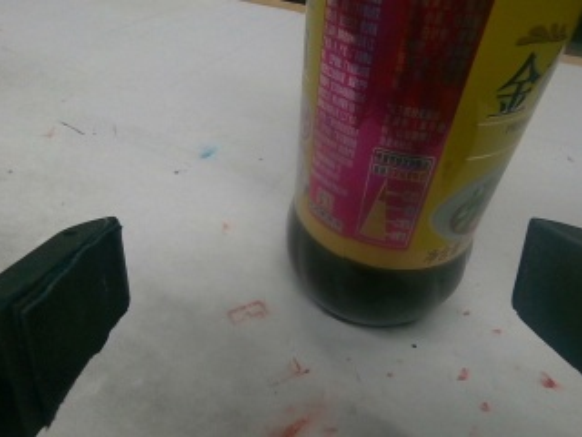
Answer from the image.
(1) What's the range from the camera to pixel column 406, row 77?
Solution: 84 millimetres
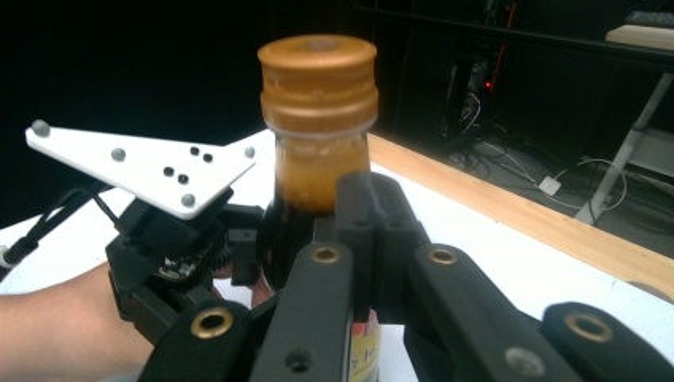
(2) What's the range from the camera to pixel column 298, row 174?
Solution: 121 millimetres
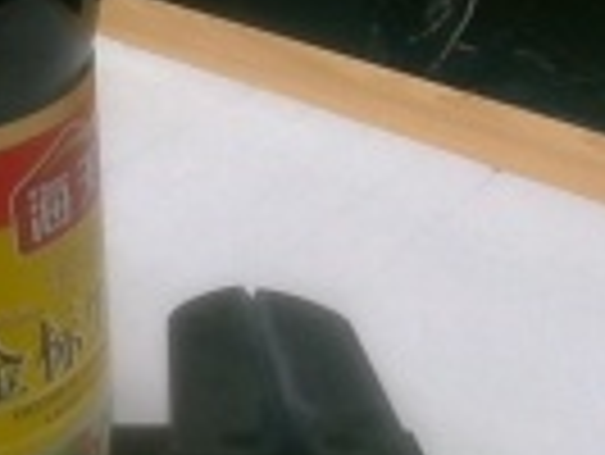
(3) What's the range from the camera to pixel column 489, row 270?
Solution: 351 millimetres
